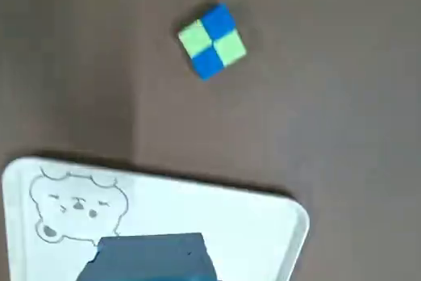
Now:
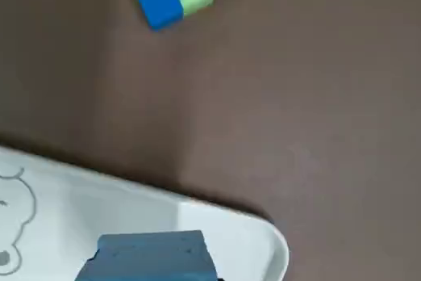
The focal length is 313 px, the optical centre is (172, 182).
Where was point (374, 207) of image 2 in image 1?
[370, 181]
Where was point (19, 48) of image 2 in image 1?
[109, 100]
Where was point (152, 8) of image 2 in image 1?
[202, 69]
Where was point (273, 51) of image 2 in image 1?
[289, 82]
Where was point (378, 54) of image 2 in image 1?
[367, 75]
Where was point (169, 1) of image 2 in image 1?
[214, 63]
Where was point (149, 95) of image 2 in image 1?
[202, 122]
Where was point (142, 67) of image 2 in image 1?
[195, 103]
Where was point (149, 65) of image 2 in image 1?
[200, 101]
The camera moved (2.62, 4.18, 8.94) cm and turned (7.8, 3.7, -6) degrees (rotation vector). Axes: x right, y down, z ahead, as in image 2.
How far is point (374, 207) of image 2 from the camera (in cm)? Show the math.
Match in image 1: (370, 181)
Lens distortion: small
With the camera's turn undone = (370, 181) rotated by (-7.8, -3.7, 6) degrees = (342, 242)
Shift in y = 242 − 207 = 35 px
Pixels from centre = 242 − 182 = 60 px
Depth = (focal length × move down − pixels from centre × move ahead) ÷ shift = (313 × 4.18 − 60 × 8.94) ÷ 35 = (1308.34 − 536.4) ÷ 35 = 771.94 ÷ 35 = 22.1 cm
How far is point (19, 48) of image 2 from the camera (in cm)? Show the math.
Match in image 1: (109, 100)
Lens distortion: small
With the camera's turn undone = (109, 100) rotated by (-7.8, -3.7, 6) degrees = (96, 136)
Shift in y = 136 − 48 = 88 px
Pixels from centre = 136 − 182 = -46 px
Depth = (focal length × move down − pixels from centre × move ahead) ÷ shift = (313 × 4.18 − (-46) × 8.94) ÷ 88 = (1308.34 − (-411.24)) ÷ 88 = 1719.58 ÷ 88 = 19.5 cm
